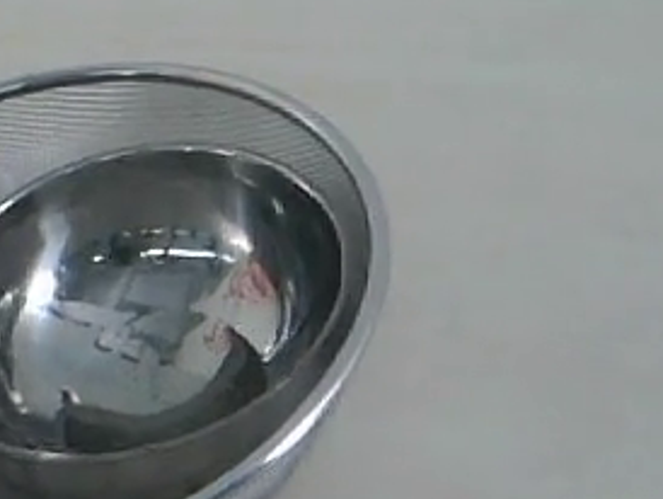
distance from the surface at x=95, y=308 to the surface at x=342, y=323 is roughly 10.8 cm
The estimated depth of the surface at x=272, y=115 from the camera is 42.0 cm.
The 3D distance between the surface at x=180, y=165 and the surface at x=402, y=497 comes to 14.1 cm.
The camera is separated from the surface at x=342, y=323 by 35.5 cm.
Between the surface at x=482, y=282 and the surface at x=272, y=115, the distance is 11.0 cm.
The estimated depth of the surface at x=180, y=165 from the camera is 42.9 cm.
